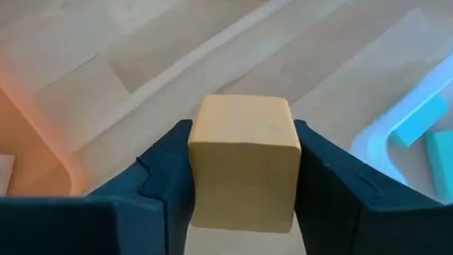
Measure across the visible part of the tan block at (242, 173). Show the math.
True size: about 4.0 cm
Endpoints: (240, 229), (247, 96)
Size in the image = sqrt((247 - 240)^2 + (229 - 96)^2) = 133 px
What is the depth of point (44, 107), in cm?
28.1
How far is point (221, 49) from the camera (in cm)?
31.1
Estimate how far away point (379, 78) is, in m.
0.32
